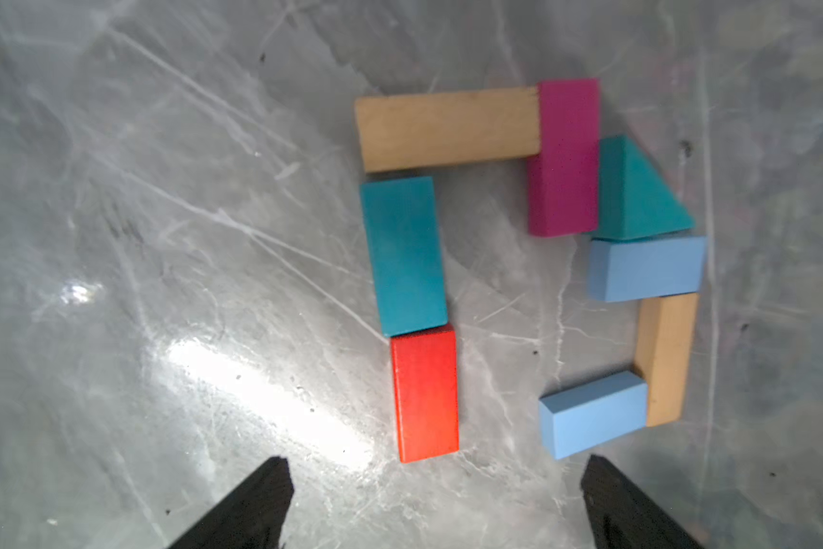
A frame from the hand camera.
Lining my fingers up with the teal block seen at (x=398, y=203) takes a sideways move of 19 millimetres to the left.
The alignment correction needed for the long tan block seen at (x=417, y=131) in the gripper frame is 11 millimetres to the left and 83 millimetres up.
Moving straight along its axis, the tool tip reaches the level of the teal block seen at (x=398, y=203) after 68 millimetres.
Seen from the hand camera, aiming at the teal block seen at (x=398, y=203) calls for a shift up.
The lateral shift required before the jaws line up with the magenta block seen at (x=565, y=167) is 53 millimetres to the right.
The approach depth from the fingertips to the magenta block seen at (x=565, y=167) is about 88 millimetres.
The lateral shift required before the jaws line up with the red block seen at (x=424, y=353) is 10 millimetres to the left.
